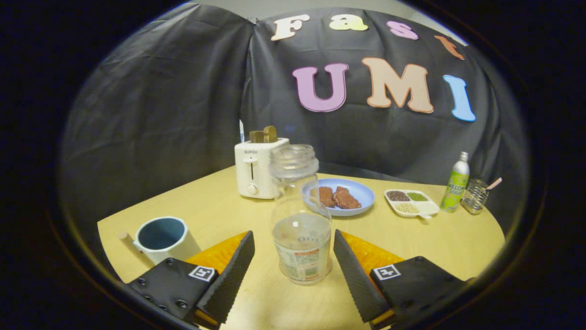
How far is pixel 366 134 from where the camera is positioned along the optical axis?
704mm

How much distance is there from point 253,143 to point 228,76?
79.7cm

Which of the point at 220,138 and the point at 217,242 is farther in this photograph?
the point at 220,138

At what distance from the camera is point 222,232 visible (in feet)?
0.965

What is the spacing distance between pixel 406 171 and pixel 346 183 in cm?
42.4

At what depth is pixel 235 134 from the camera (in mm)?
991

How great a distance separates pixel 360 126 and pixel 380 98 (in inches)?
7.73

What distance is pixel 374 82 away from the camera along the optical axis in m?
0.607

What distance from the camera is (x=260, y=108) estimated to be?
3.175 ft

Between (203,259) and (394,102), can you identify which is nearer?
(203,259)

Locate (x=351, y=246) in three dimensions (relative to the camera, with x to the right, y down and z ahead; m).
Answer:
(0.046, 0.073, 0.104)

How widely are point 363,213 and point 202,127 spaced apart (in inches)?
34.54

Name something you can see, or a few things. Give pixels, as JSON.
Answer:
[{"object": "wire holder", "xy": [474, 196]}, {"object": "table", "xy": [445, 244]}, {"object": "bottle", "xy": [300, 217]}]

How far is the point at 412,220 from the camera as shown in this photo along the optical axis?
0.916 ft

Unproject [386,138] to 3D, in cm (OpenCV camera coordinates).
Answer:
(43.8, -14.9, 65.8)

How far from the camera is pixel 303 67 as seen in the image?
774mm

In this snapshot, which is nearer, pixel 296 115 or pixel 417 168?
pixel 417 168

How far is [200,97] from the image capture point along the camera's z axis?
71.3 centimetres
